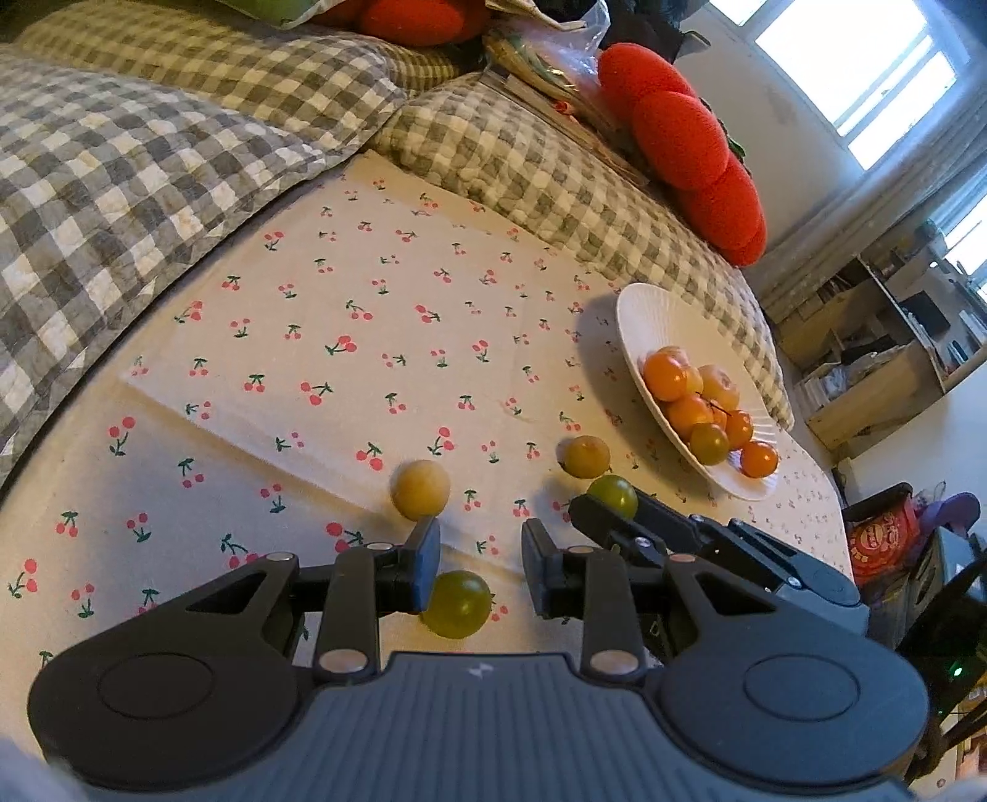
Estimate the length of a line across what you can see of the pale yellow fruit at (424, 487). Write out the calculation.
Actual size ≈ 2.8 cm
Edges: (391, 497), (449, 481)
Apparent size = √((449 - 391)² + (497 - 481)²) = 60 px
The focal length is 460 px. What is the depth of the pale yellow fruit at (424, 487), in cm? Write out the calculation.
Depth = focal length × actual size / apparent size = 460 × 2.8 / 60 = 21.5 cm
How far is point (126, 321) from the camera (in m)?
0.17
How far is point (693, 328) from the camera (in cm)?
40.8
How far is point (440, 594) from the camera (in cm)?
17.2
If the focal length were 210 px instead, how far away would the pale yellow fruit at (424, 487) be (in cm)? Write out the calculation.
Depth = focal length × actual size / apparent size = 210 × 2.8 / 60 = 9.8 cm
